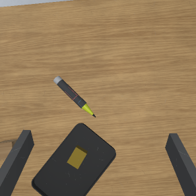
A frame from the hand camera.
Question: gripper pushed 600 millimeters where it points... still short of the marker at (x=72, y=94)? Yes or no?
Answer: no

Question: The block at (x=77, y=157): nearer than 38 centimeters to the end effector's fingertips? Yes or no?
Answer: yes

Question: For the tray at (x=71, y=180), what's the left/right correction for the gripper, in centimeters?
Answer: left: 6.8 centimeters

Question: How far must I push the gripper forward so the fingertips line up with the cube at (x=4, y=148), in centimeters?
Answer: 17.7 centimeters

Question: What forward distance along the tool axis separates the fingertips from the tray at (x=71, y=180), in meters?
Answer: 0.160 meters

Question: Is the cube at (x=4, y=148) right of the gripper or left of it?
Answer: left

